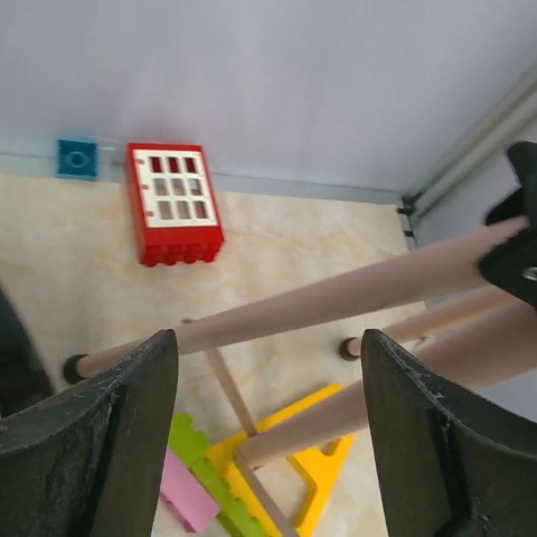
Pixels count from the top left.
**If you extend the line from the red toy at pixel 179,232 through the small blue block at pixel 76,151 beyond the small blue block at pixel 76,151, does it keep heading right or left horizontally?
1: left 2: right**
1

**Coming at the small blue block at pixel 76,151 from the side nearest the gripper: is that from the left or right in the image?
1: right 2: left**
1

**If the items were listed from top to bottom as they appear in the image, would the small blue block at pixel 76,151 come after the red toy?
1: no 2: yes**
1

